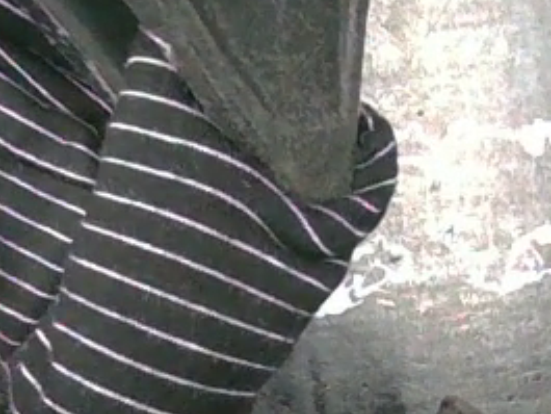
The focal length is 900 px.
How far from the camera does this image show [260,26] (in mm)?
120

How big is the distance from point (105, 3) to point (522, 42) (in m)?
0.083

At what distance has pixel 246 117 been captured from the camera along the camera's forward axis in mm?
121

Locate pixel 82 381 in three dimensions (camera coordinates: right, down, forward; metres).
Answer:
(-0.025, 0.023, 0.113)

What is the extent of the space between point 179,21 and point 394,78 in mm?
69

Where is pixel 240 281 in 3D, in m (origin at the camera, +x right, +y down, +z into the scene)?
(-0.005, 0.010, 0.120)

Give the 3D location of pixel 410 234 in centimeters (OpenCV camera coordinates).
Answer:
(2.5, 0.5, 17.0)

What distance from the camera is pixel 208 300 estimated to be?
0.118 m

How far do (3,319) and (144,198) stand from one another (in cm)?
5.4

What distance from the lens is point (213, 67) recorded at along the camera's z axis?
11.7 cm

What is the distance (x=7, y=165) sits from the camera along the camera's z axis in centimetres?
15.7

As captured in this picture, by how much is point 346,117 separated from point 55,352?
5.2 cm

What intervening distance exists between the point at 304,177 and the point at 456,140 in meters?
0.055

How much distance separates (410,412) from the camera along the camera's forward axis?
0.550 feet

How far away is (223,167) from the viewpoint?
0.121m

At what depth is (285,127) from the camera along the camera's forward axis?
0.125m

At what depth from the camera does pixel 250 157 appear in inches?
4.87
